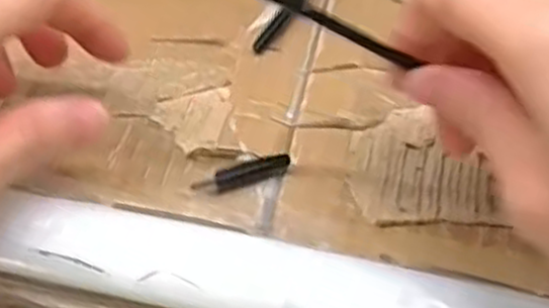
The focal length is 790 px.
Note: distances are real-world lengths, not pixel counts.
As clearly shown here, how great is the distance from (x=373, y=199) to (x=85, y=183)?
0.305 ft

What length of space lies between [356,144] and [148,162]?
70 millimetres

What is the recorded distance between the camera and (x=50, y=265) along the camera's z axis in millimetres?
229

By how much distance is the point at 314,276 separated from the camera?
0.751 ft

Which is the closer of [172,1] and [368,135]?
[368,135]

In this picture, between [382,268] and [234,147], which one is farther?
[234,147]

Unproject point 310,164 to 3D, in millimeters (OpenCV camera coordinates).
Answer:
(12, 3, 264)

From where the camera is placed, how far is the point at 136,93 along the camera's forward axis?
27.4 cm

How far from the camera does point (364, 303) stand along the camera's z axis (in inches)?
8.91

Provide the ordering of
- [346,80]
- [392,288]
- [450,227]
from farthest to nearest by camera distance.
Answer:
[346,80] > [450,227] > [392,288]

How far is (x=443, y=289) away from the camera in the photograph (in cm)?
22.8

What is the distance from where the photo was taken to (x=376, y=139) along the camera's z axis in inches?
10.64

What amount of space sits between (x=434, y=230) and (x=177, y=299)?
85 millimetres

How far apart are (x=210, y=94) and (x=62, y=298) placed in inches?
3.33

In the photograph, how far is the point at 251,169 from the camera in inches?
10.13

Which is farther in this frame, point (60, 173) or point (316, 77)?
point (316, 77)

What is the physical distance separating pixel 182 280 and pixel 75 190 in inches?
2.03

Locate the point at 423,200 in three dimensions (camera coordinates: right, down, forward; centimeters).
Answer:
(4.9, 1.5, 26.0)

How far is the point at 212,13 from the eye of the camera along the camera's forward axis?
294 mm

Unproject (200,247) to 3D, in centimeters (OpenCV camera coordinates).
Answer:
(-2.1, 2.7, 23.0)

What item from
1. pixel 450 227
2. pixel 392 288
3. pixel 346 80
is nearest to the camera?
pixel 392 288

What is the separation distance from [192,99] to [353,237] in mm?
75

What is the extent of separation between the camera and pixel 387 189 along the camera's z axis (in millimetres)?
261
